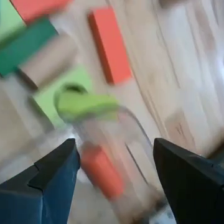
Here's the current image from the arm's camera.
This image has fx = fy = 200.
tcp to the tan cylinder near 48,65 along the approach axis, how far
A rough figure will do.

11cm.

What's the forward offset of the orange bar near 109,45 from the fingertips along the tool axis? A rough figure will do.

16cm.

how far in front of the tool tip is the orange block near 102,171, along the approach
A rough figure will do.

10cm.

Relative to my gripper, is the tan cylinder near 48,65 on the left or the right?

Left.

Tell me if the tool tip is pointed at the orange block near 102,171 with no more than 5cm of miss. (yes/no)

No.

